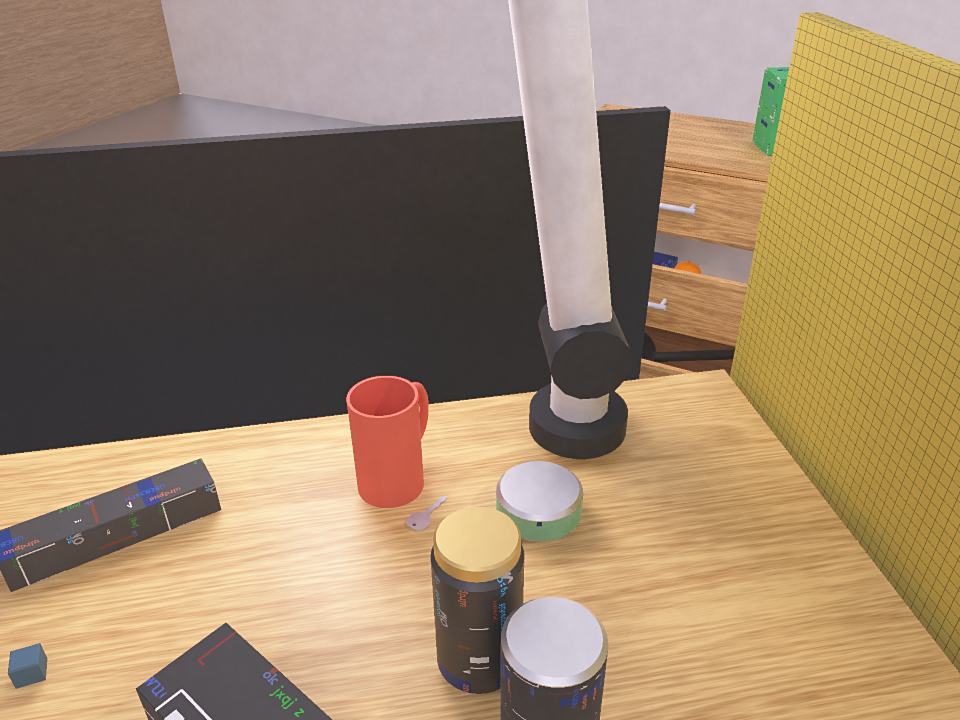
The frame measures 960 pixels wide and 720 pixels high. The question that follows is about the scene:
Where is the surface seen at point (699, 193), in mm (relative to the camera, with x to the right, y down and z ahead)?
(434, -329, 1608)

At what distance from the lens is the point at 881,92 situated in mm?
698

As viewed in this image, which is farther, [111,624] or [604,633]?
[111,624]

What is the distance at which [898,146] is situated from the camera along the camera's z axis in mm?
684

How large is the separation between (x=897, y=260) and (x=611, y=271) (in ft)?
1.869

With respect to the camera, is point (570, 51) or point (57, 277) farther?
point (57, 277)

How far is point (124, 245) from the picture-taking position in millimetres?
1085

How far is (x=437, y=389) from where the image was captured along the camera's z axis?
1.307 m

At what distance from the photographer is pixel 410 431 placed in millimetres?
784

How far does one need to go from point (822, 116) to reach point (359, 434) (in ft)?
1.774

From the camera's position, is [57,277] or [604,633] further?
[57,277]

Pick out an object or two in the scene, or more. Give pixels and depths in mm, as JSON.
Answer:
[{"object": "mug", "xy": [388, 439], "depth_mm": 773}, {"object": "jar", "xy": [474, 594], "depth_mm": 575}]

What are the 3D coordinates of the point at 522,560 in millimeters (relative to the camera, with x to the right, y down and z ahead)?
(31, 147, 596)

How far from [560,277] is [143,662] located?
0.498m

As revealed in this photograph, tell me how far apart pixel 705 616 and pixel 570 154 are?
0.418 meters

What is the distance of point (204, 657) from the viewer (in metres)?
0.604

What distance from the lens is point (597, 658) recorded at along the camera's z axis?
54.4 cm

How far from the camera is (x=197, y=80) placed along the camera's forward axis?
4.642 metres
